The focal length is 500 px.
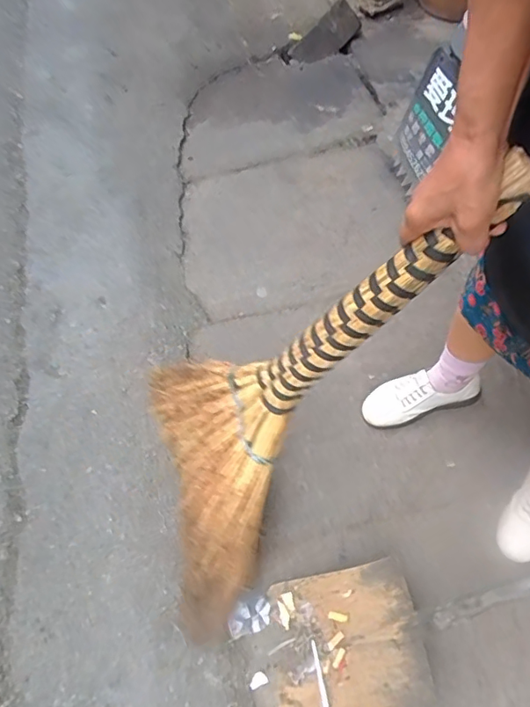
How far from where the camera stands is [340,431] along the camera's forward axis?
0.985 m

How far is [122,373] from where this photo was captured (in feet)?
3.315

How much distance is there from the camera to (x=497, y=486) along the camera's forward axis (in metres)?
0.877

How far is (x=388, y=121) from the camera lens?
1397 millimetres

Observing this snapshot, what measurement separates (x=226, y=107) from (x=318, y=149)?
0.311m

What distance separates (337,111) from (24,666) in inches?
57.74

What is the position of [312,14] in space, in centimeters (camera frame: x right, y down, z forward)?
(14.9, -106.2, 160.7)

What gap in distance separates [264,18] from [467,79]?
1509mm

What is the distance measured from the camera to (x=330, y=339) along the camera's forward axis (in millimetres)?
568

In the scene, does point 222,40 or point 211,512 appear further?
point 222,40

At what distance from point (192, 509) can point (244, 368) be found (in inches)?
10.30

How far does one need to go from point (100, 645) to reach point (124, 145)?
114.8cm

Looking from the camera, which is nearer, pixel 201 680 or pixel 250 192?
pixel 201 680

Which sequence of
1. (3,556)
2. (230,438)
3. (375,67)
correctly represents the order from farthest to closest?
(375,67) → (3,556) → (230,438)

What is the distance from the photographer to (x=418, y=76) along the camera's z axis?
4.796 ft

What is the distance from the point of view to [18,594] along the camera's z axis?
30.87 inches

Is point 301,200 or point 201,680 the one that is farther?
point 301,200

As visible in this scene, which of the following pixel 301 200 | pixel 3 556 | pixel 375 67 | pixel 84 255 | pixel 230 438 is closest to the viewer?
pixel 230 438

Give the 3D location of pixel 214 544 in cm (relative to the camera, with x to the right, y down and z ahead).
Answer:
(-7.7, 28.9, 74.7)

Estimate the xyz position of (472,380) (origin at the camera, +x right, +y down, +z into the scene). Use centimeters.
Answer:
(38.1, 5.0, 92.3)

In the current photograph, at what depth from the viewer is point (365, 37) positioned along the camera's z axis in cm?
153.8

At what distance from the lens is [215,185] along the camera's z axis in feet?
4.386

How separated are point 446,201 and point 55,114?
118.2 centimetres
